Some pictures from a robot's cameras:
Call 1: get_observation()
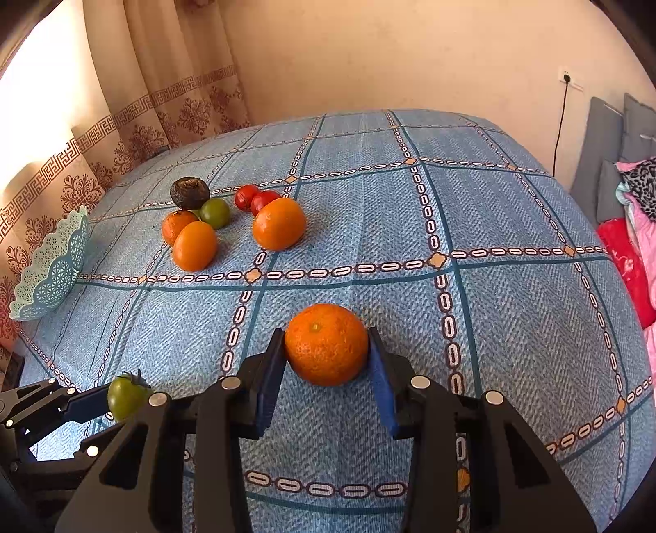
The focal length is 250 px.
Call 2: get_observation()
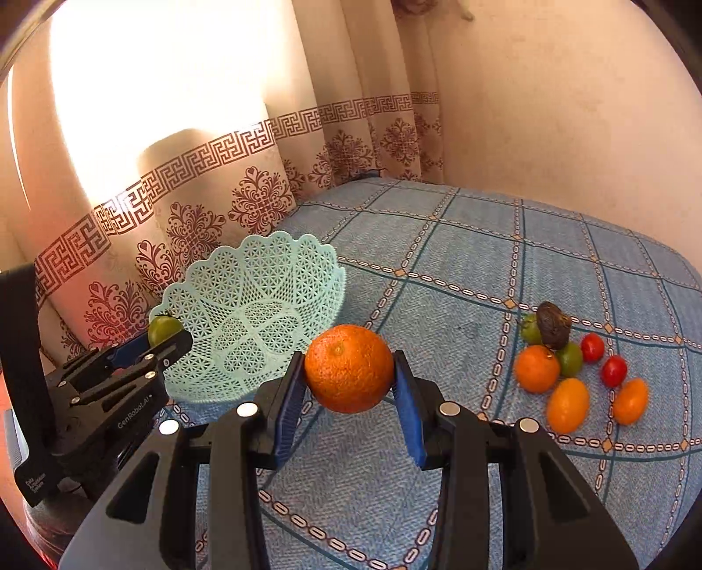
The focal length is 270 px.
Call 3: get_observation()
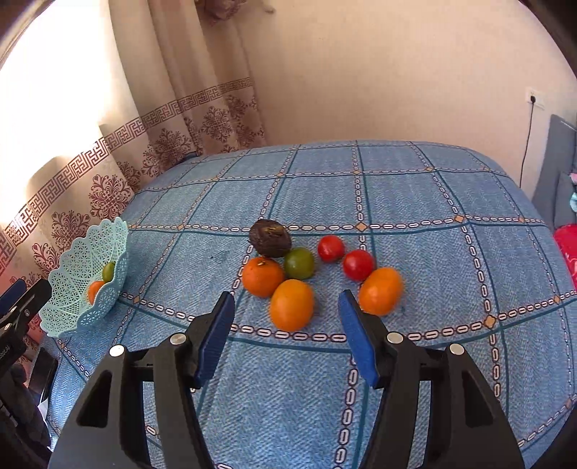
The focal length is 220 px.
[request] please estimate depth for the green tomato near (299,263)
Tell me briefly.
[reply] It's 20.2 cm away.
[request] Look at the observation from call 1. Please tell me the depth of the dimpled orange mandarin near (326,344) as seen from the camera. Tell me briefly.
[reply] The depth is 10.1 cm.
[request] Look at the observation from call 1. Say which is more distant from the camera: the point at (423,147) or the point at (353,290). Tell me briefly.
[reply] The point at (423,147) is the farther one.
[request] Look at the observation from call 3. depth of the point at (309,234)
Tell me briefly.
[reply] Roughly 25.4 cm from the viewpoint.
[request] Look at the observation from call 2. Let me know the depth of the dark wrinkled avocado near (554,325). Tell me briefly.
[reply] Estimated at 16.1 cm.
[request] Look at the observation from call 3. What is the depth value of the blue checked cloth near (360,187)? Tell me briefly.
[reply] The camera is 29.3 cm from the blue checked cloth near (360,187).
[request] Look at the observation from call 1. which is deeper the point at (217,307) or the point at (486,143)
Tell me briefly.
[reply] The point at (486,143), it's more distant.
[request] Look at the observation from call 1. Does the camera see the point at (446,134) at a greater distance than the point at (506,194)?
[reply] yes
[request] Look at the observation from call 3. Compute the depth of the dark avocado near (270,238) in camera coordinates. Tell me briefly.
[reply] Approximately 19.6 cm.
